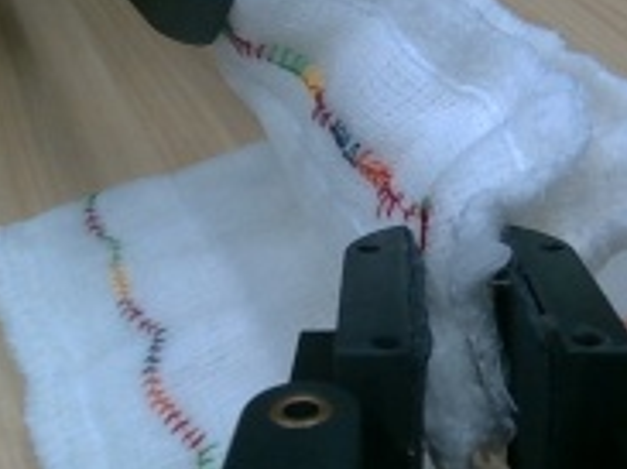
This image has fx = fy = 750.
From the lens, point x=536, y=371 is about 8 cm away.
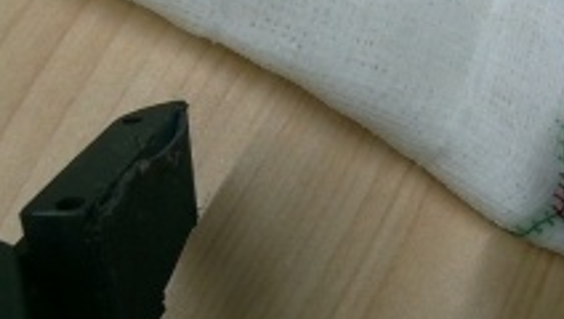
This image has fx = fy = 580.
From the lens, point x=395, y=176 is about 11 cm away.
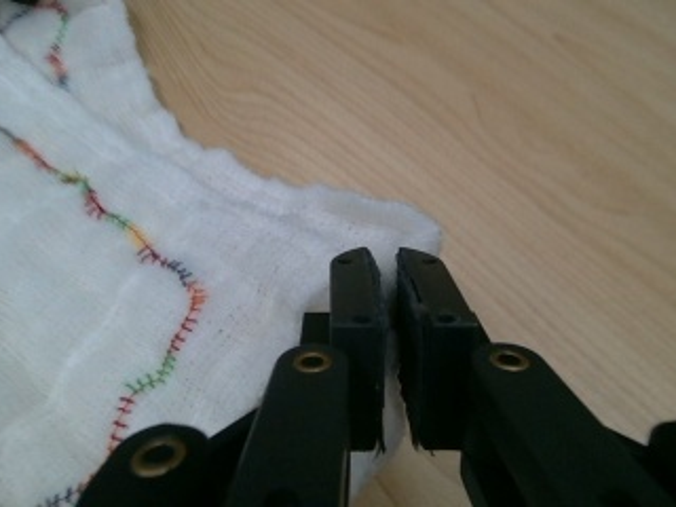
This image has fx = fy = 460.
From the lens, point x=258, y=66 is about 20 cm away.
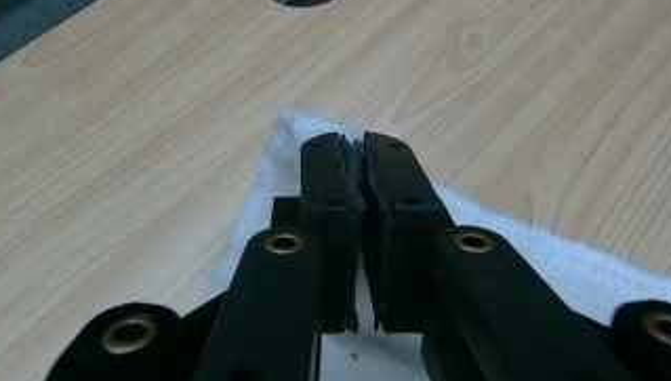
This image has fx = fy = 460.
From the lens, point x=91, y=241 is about 18 cm away.
